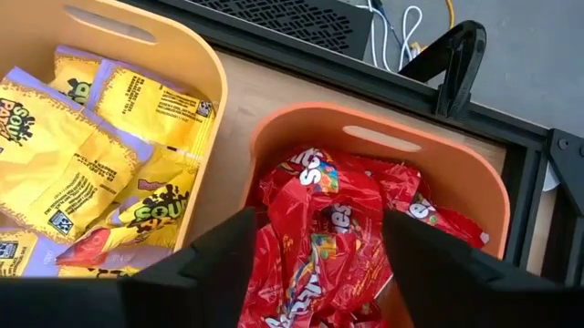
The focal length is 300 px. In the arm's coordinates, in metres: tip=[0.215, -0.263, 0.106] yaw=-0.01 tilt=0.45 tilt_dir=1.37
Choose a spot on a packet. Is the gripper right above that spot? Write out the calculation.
Packet: at (71, 159)
Where the gripper would land: (307, 208)
Error right in the picture ≈ -0.128 m
Error up in the picture ≈ 0.025 m
Picture right, in the arm's axes = (cos(yaw), sin(yaw)) = (cos(-0.01), sin(-0.01)) = (1.000, -0.010)
Picture up, in the arm's axes = (-sin(yaw), cos(yaw)) = (0.010, 1.000)
Move = error right * picture right + error up * picture up = -0.128 * (1.000, -0.010) + 0.025 * (0.010, 1.000) = (-0.128, 0.026) m
New position = tip + move = (0.215, -0.263) + (-0.128, 0.026) = (0.087, -0.237) m
Distance to move = sqrt((-0.128)^2 + 0.026^2) = 0.131 m
Lined up (within 0.02 m)? 0.131 >= 0.02, so no
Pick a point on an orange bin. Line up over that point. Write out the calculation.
Orange bin: at (313, 123)
Where the gripper would land: (307, 208)
Error right in the picture ≈ 0.005 m
Error up in the picture ≈ 0.047 m
Picture right, in the arm's axes = (cos(yaw), sin(yaw)) = (cos(-0.01), sin(-0.01)) = (1.000, -0.010)
Picture up, in the arm's axes = (-sin(yaw), cos(yaw)) = (0.010, 1.000)
Move = error right * picture right + error up * picture up = 0.005 * (1.000, -0.010) + 0.047 * (0.010, 1.000) = (0.005, 0.047) m
New position = tip + move = (0.215, -0.263) + (0.005, 0.047) = (0.220, -0.216) m
Distance to move = sqrt(0.005^2 + 0.047^2) = 0.047 m
Lined up before moving (within 0.02 m)? 0.047 >= 0.02, so no
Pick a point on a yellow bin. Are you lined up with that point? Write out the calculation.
Yellow bin: at (102, 26)
Where the gripper would land: (307, 208)
Error right in the picture ≈ -0.109 m
Error up in the picture ≈ 0.096 m
Picture right, in the arm's axes = (cos(yaw), sin(yaw)) = (cos(-0.01), sin(-0.01)) = (1.000, -0.010)
Picture up, in the arm's axes = (-sin(yaw), cos(yaw)) = (0.010, 1.000)
Move = error right * picture right + error up * picture up = -0.109 * (1.000, -0.010) + 0.096 * (0.010, 1.000) = (-0.108, 0.097) m
New position = tip + move = (0.215, -0.263) + (-0.108, 0.097) = (0.107, -0.166) m
Distance to move = sqrt((-0.108)^2 + 0.097^2) = 0.145 m
Lined up (within 0.02 m)? 0.145 >= 0.02, so no
